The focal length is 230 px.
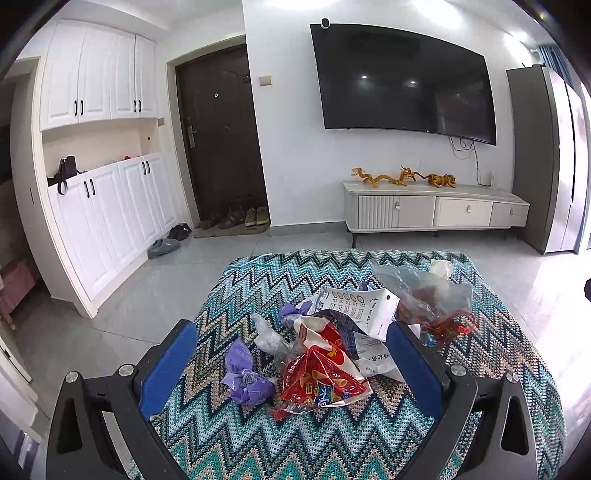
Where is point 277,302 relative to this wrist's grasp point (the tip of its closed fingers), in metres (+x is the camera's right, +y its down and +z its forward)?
(-0.026, 0.048, 0.280)

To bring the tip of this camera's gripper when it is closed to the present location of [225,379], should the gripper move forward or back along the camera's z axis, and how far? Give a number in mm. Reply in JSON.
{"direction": "forward", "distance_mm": 92}

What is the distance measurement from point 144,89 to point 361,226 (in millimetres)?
2377

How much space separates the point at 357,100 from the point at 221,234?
64.37 inches

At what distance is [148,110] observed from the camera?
5.104 ft

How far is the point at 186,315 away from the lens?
112.9 centimetres

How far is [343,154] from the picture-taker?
4.898 feet

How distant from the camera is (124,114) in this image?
4.167 ft

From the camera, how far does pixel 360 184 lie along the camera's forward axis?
57.90 inches

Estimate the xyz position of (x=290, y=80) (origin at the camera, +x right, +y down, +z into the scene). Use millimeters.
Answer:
(-11, -1263, 1262)

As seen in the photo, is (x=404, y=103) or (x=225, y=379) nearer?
(x=225, y=379)

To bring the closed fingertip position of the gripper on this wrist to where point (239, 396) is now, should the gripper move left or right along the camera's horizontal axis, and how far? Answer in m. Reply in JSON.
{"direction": "left", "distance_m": 0.059}

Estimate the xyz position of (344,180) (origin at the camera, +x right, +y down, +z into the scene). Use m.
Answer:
(0.387, -0.572, 1.588)

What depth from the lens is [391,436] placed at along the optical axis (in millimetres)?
175

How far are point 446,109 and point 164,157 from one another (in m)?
2.651

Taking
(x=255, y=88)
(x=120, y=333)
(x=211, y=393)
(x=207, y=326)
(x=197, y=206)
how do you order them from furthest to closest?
(x=197, y=206), (x=255, y=88), (x=120, y=333), (x=207, y=326), (x=211, y=393)

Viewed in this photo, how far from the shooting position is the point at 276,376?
0.272 m

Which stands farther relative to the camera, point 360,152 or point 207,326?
point 360,152

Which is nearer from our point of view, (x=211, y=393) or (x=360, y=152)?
(x=211, y=393)

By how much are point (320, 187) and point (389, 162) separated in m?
0.566

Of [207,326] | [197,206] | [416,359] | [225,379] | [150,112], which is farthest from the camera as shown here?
[197,206]

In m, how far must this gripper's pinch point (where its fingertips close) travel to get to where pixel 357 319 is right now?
0.128

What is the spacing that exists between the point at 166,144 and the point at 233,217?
43.45 inches

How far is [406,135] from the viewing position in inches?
53.46

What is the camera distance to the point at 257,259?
0.554 m

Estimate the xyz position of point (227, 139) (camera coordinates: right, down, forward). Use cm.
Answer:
(-66.2, -122.4, 206.2)

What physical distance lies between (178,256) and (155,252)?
253mm
